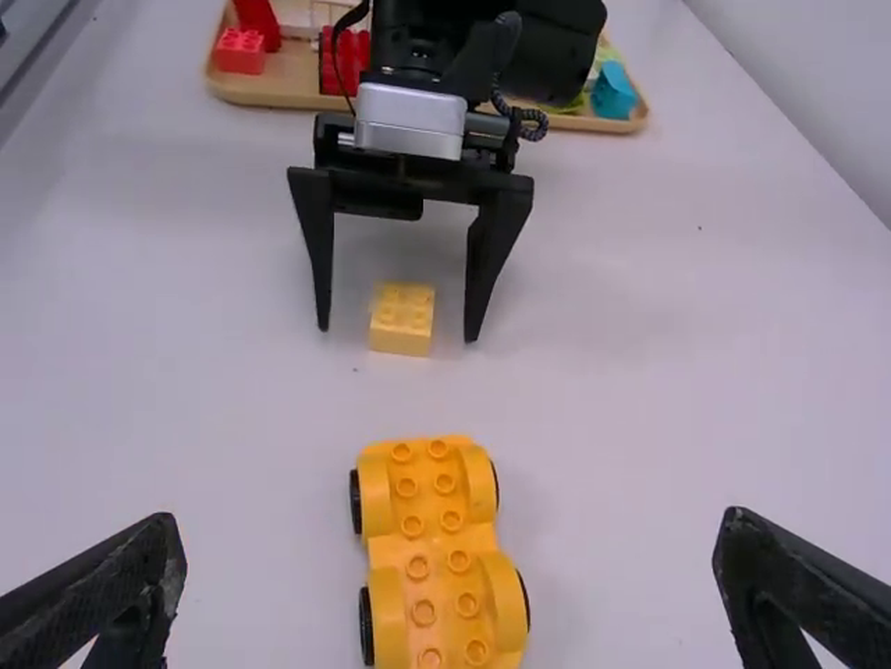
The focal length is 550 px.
[request] In the image from the wrist camera, what shift lines the gripper up on the yellow vehicle @ (443,602)?
[reply] Left 0.2 cm and down 10.4 cm.
[request] From the fingertips, how far forward (along the gripper axis) is the yellow vehicle @ (443,602)?
[reply] 7.0 cm.
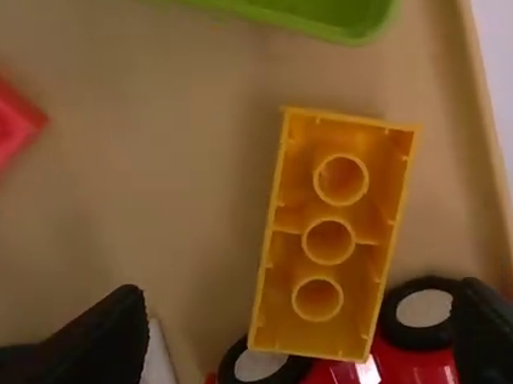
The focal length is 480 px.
[request] In the image from the wrist camera, what shift lines the gripper up on the block @ (342,164)?
[reply] Right 1.1 cm and up 1.2 cm.
[request] From the fingertips, how far forward (along the gripper axis) is the block @ (342,164)?
[reply] 3.7 cm.
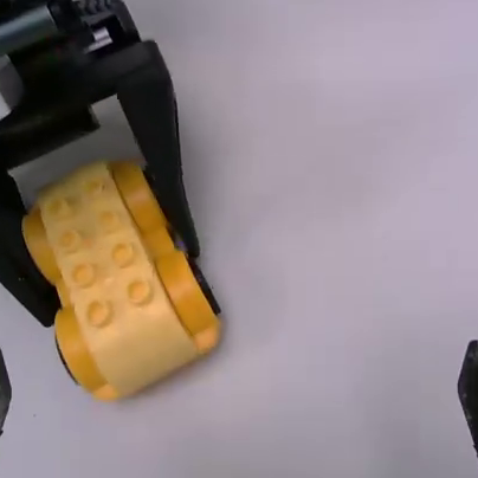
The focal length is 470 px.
[request] From the fingertips, how far forward (along the gripper axis) is the studded yellow block @ (134,318)?
[reply] 5.8 cm.
